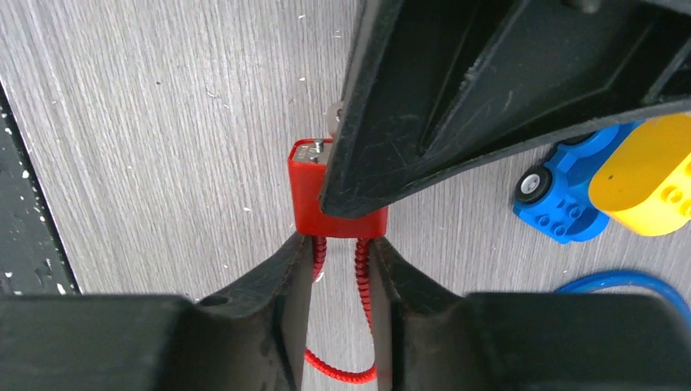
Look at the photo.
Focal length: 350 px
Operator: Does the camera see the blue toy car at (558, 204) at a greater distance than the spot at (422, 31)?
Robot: yes
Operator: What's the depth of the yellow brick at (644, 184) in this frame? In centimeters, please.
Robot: I'd estimate 18.8 cm.
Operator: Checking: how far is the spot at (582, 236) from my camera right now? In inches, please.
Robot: It's 9.7 in away.
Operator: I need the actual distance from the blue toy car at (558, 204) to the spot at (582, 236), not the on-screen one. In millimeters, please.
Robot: Around 38 mm, point to point.
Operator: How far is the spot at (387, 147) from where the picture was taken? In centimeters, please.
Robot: I'd estimate 9.4 cm.
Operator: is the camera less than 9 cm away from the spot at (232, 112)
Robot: no
